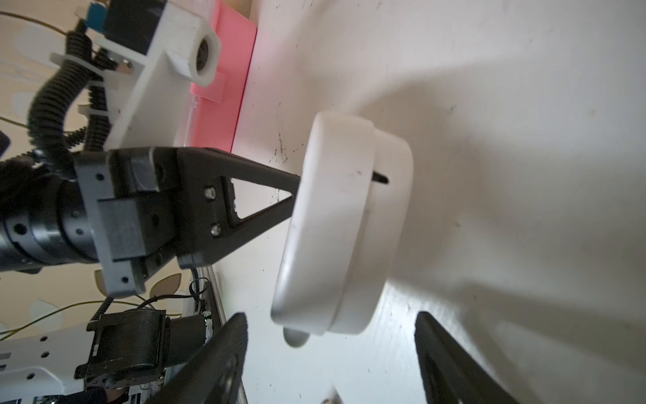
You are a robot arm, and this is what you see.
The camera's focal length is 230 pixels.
<question>So which is further, the point at (551,387) or the point at (326,52)?</question>
<answer>point at (326,52)</answer>
<question>What's nearer the camera in this picture, the point at (469,391) or the point at (437,150)?</question>
<answer>point at (469,391)</answer>
<question>Distance between the point at (469,391) and the point at (326,52) please
Give it in centimeters. Digits only.</question>
<answer>22</answer>
<question>Could you estimate how far the point at (449,274) is from the camera? Give it in centimeters. Digits only.</question>
<answer>10</answer>
<question>How far away from the viewer does the point at (359,380) sit? Give it in centimeters. Digits only.</question>
<answer>13</answer>
<question>Quick one: depth of the point at (166,212)? Give it in centimeters. Digits only.</question>
<answer>12</answer>
